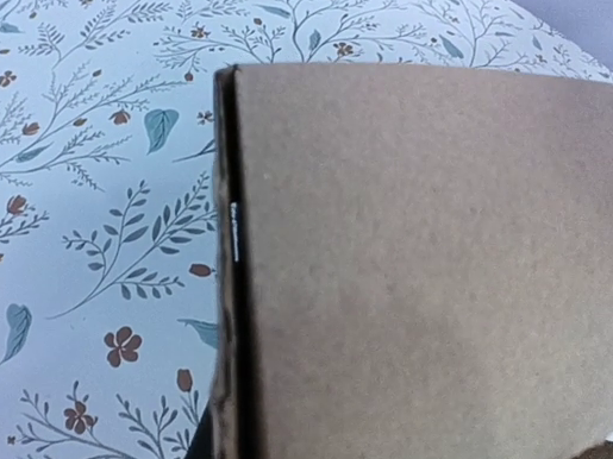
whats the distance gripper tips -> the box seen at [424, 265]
Approximately 6.8cm.

